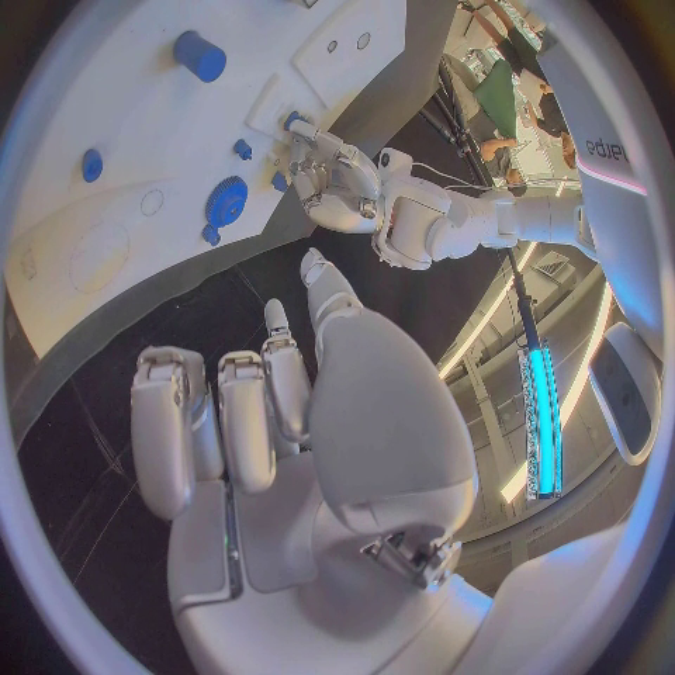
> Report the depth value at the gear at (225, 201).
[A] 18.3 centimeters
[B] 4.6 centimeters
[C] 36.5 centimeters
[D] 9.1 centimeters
[A] 18.3 centimeters
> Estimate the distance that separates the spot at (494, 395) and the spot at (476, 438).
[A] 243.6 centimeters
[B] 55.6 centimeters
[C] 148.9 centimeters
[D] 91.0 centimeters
[B] 55.6 centimeters
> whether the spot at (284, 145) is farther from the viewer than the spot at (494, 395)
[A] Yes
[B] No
[B] No
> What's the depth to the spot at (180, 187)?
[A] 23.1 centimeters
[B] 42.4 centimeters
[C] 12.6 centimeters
[C] 12.6 centimeters
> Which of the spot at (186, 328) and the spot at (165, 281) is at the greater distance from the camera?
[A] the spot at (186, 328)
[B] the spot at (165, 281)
[A] the spot at (186, 328)
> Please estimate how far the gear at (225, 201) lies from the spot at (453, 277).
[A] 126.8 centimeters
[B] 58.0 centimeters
[A] 126.8 centimeters
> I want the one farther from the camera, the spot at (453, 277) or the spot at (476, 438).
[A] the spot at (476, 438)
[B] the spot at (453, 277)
[A] the spot at (476, 438)
